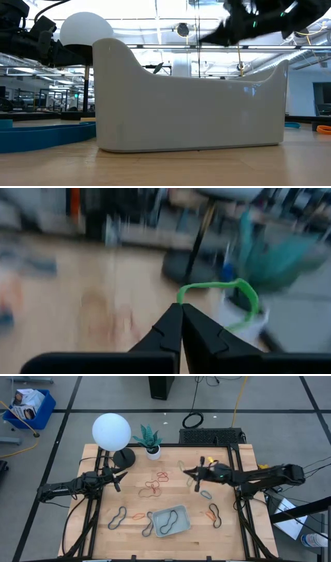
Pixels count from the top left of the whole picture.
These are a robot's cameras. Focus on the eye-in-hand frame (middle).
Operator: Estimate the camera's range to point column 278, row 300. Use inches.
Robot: About 93.8 in
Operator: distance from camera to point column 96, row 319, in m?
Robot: About 0.361 m
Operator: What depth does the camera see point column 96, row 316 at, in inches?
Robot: About 14.5 in
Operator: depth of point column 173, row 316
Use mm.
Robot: About 88 mm
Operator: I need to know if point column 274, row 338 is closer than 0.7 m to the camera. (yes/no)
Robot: Yes
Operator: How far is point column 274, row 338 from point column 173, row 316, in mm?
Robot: About 405 mm
